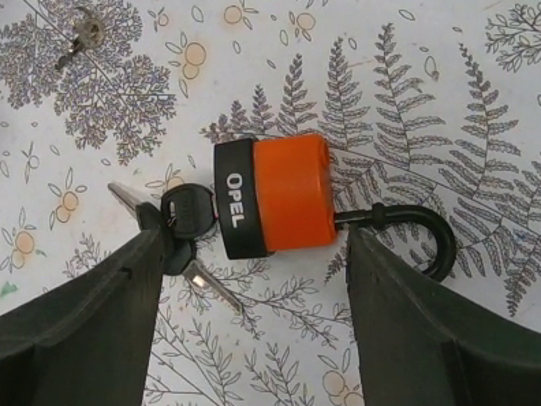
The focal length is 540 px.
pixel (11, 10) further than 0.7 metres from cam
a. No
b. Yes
a

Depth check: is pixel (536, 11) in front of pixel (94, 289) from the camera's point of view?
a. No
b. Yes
a

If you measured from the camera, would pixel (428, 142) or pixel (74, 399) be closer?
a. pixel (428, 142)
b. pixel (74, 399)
b

